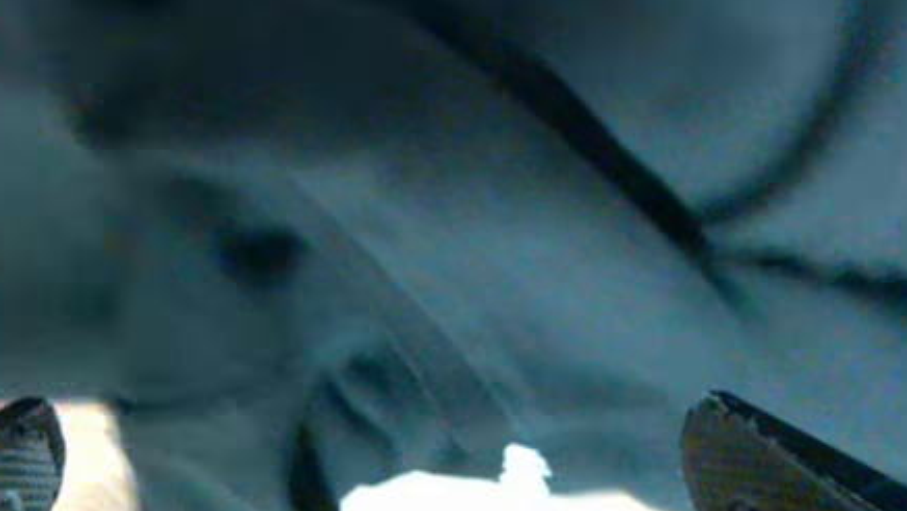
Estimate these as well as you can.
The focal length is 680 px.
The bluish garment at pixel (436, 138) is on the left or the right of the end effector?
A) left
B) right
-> B) right
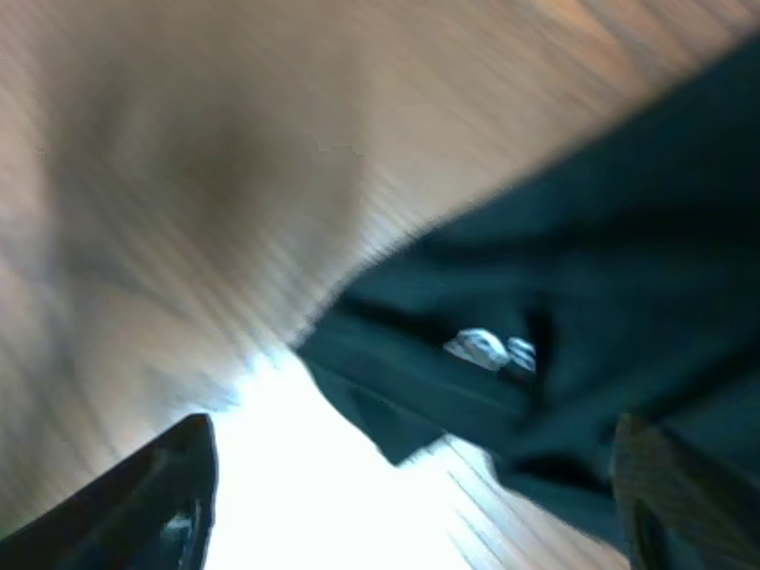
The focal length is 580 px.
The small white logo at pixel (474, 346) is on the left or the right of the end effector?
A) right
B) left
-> A) right
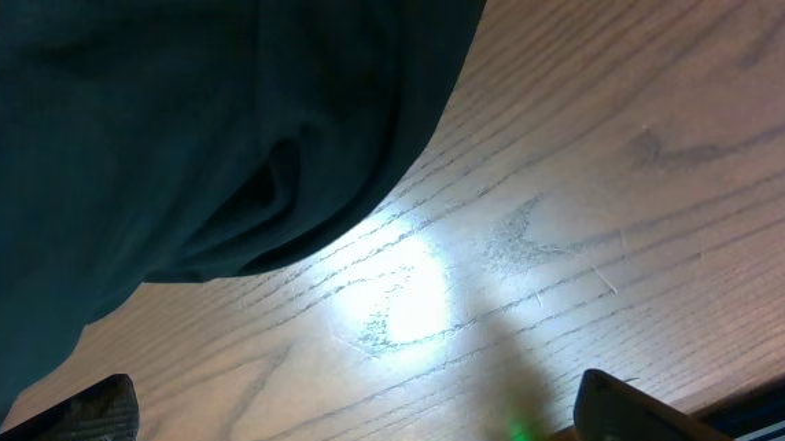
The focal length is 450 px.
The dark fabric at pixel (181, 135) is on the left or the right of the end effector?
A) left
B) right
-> A) left
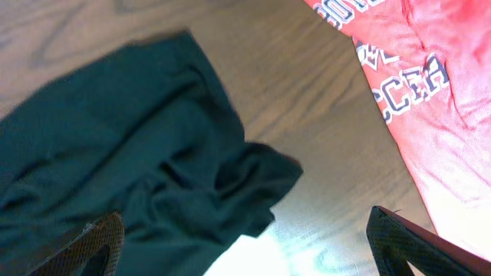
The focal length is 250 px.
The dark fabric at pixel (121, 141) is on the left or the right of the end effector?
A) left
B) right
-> A) left
